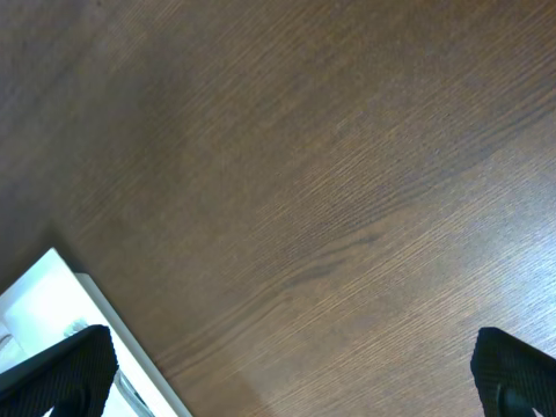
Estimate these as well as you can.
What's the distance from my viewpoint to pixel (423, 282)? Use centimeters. 31.5 cm
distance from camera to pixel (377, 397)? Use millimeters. 333 mm
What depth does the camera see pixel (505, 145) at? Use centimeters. 29.1 cm
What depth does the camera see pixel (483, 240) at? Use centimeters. 30.1 cm
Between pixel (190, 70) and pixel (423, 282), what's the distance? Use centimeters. 28.0 cm
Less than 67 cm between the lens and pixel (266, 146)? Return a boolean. true
